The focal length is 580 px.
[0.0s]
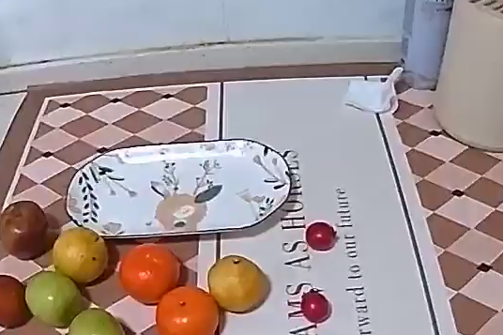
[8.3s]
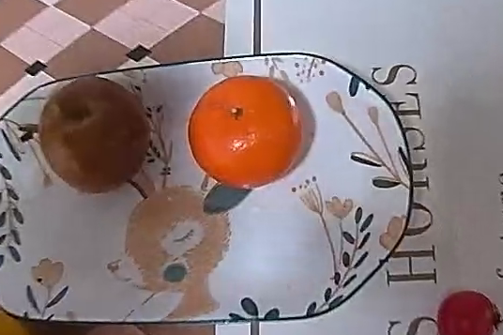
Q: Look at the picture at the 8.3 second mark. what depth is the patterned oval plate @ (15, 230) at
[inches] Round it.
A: 14
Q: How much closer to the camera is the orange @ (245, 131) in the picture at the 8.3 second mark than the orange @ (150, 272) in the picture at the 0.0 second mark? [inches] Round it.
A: 11
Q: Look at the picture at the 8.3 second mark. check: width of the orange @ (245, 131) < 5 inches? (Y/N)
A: Y
